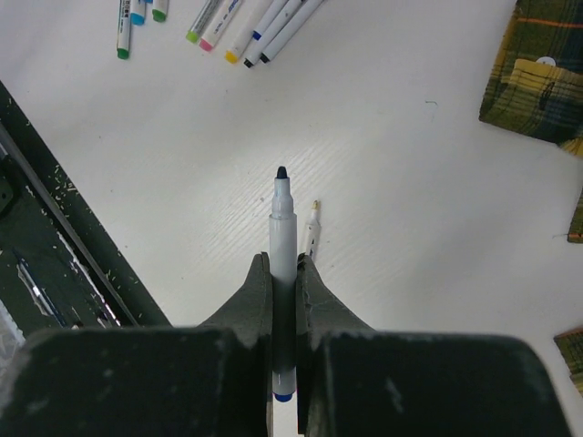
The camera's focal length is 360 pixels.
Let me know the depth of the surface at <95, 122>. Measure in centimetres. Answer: 37.1 centimetres.
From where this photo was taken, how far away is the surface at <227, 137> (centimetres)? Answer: 32.6 centimetres.
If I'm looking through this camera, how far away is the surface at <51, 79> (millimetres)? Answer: 389 millimetres.
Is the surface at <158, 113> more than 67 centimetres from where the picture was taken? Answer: No.
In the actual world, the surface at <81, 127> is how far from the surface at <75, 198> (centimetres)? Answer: 8.0 centimetres.
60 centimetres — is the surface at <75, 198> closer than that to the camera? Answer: Yes.
